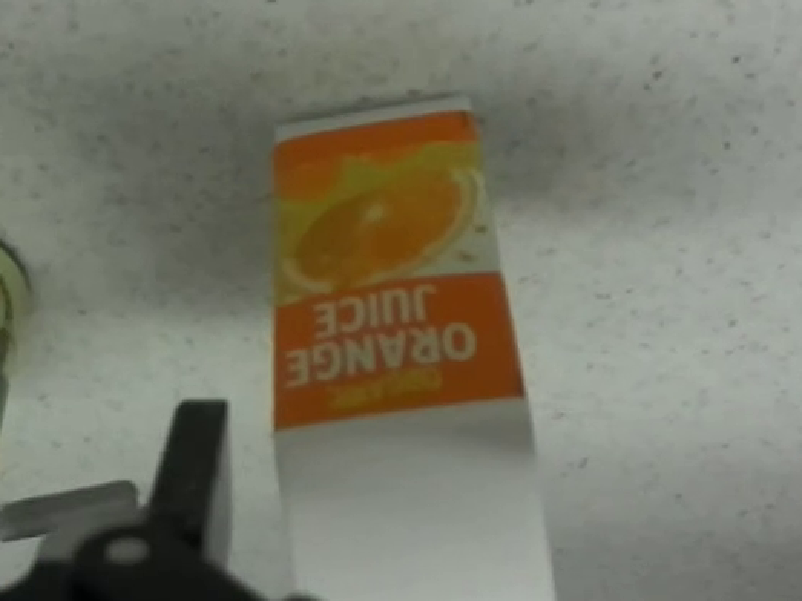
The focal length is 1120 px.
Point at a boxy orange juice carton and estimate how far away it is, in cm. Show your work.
Pixel: (410, 495)
Edges: (275, 414), (521, 379)
Size in the image = √((521 − 275)² + (414 − 379)²) = 248 px
True size ≈ 3.8 cm
Distance from the camera = focal length × true size ÷ size in the image = 1120 × 3.8 ÷ 248 = 17.2 cm
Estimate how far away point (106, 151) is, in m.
0.226
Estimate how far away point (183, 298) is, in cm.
25.9
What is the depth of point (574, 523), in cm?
33.9
